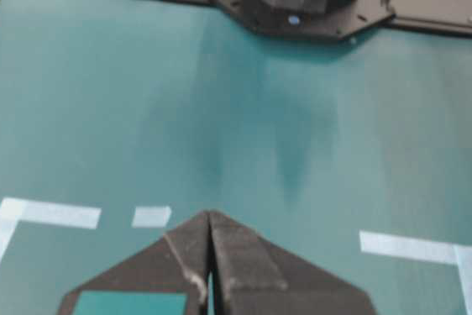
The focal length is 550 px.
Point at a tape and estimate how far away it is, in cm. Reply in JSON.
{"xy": [148, 217], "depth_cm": 40.5}
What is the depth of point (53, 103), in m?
0.48
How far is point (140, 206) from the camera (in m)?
0.41
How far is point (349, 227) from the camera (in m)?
0.41
